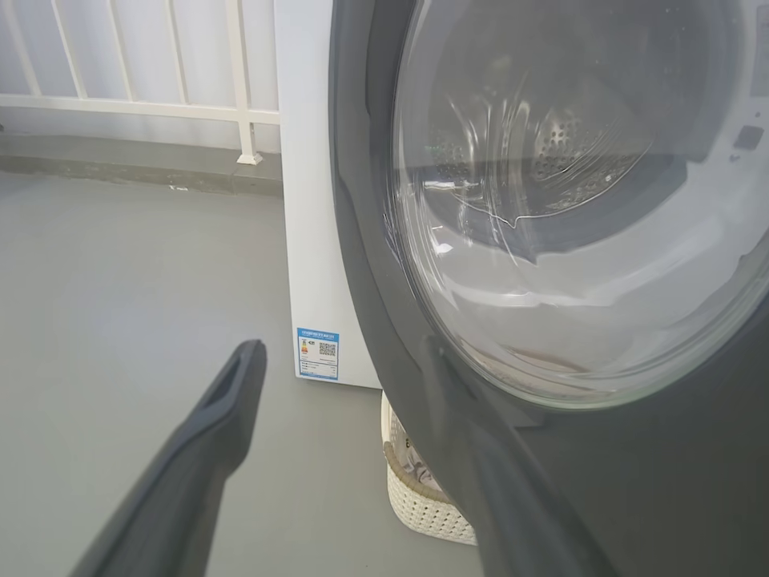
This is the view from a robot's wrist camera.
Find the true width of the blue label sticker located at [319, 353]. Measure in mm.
Around 65 mm, I'd say.

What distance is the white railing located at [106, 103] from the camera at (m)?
I'd estimate 1.249 m.

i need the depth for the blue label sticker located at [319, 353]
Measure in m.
The blue label sticker located at [319, 353] sits about 0.616 m away.

